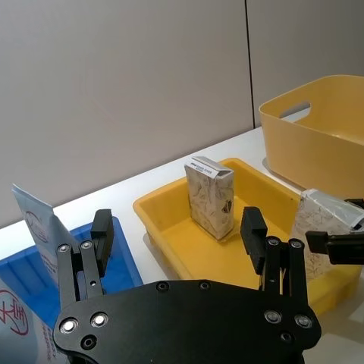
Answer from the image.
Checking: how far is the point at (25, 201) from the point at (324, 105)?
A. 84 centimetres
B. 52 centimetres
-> B
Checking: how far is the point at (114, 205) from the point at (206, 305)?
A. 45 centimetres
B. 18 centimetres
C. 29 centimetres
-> A
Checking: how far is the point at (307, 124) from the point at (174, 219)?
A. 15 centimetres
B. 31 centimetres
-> B
